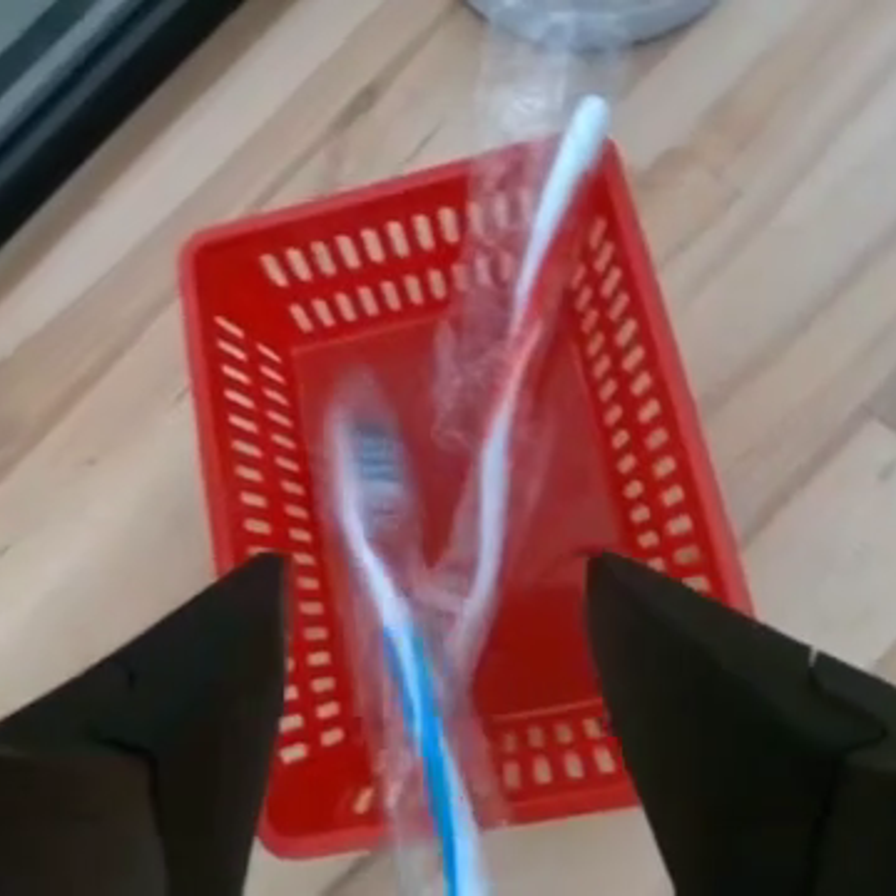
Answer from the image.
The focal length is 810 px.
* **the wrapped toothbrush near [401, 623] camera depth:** 185 millimeters
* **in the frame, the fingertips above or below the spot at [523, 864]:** Above
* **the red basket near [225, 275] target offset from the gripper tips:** Left by 49 millimeters, then up by 27 millimeters, then forward by 121 millimeters
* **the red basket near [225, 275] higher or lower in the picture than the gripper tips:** Higher
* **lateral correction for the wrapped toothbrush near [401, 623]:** Left by 3 millimeters
